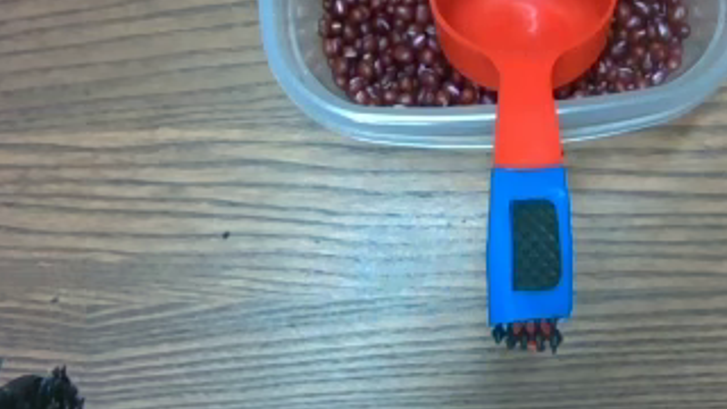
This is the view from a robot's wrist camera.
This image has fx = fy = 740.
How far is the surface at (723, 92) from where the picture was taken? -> Roughly 28.1 cm from the viewpoint.
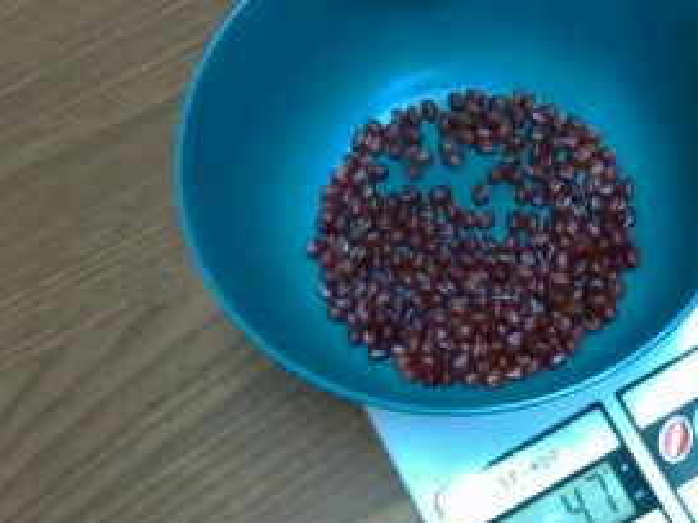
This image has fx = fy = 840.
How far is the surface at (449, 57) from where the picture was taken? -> Roughly 31.5 cm from the viewpoint.
